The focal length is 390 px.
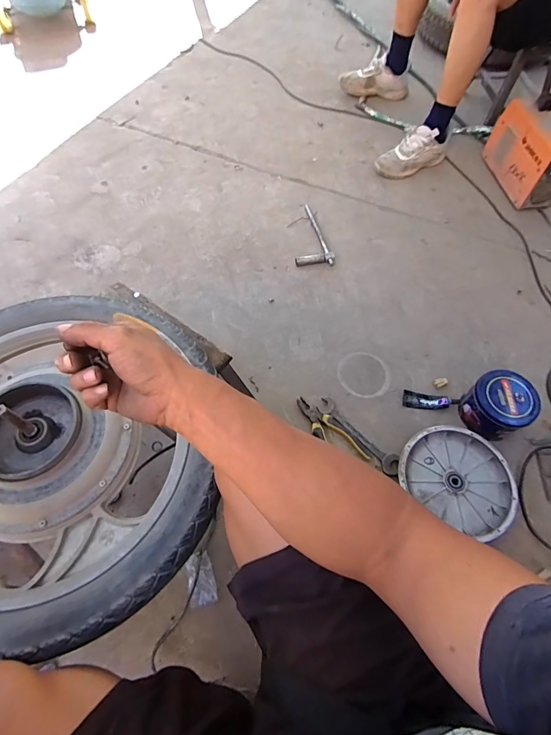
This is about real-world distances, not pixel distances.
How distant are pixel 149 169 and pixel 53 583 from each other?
1123mm

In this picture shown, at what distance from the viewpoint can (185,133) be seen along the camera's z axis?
1.234m

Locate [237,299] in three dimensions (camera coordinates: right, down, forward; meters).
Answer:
(-0.094, -0.170, 0.966)

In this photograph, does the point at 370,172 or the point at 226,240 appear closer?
the point at 226,240

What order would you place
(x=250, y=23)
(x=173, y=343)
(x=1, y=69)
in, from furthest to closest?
(x=250, y=23) > (x=1, y=69) > (x=173, y=343)

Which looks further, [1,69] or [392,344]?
[1,69]

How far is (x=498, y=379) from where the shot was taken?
774mm

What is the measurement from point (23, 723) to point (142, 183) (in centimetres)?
118.1

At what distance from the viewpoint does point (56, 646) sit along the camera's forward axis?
1.203 ft

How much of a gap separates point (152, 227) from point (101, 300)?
574mm

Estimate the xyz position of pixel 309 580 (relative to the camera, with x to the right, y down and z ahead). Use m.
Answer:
(0.033, 0.207, 0.377)

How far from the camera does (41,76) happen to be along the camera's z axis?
134.5cm

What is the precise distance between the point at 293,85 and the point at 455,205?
2.429 feet

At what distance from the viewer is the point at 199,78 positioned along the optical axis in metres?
1.368

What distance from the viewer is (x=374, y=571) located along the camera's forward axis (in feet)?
1.125

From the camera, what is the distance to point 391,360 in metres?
0.898

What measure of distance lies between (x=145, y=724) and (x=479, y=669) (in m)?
0.305

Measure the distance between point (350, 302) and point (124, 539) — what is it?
73.5 centimetres

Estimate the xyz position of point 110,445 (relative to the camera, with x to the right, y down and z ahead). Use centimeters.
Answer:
(-19.7, 9.4, 46.4)

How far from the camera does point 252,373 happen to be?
2.857 feet

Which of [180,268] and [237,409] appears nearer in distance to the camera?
[237,409]

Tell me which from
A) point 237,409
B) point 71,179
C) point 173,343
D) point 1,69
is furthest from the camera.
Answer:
point 1,69

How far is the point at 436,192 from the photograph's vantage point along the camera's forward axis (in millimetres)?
1130
